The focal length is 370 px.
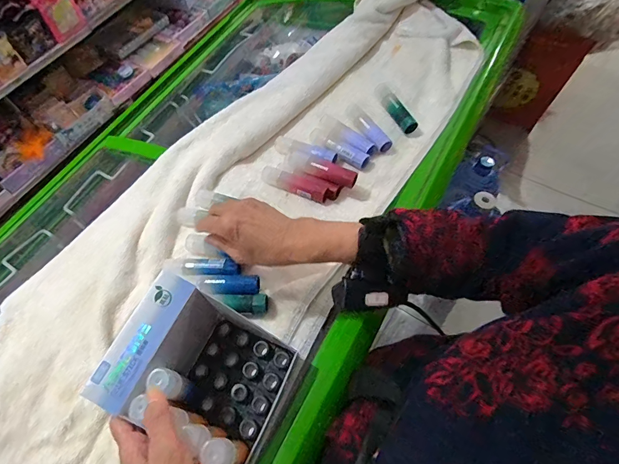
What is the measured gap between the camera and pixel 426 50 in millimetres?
684

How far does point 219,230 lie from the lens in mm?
361

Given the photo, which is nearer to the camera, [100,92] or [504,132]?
[100,92]

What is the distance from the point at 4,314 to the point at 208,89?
61.5cm

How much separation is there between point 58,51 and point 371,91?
1442mm

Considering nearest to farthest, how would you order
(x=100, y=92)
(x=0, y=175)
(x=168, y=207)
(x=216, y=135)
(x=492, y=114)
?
(x=168, y=207) → (x=216, y=135) → (x=0, y=175) → (x=100, y=92) → (x=492, y=114)

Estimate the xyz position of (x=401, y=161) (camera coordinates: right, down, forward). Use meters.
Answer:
(0.133, -0.106, 0.576)

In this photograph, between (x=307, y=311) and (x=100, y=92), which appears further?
(x=100, y=92)

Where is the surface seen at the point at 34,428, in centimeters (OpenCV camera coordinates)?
(-28.7, 20.4, 36.0)

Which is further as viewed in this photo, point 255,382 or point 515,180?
point 515,180

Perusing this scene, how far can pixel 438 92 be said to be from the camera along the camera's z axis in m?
0.639

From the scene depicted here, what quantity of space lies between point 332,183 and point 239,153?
15.0 cm

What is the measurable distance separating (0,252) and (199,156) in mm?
394

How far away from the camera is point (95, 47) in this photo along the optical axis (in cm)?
164.9

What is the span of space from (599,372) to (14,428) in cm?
49.0

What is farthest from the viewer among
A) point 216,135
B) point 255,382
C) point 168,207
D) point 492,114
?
point 492,114

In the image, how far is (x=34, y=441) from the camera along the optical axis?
0.354 m

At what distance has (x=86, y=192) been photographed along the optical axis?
2.218 feet

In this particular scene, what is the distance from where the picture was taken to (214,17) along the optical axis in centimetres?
197.4

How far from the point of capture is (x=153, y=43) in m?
1.816

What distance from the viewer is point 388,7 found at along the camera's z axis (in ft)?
2.347

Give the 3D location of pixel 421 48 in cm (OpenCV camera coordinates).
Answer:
(19.5, -32.7, 68.7)

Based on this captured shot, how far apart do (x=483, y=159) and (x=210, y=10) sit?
5.263 ft
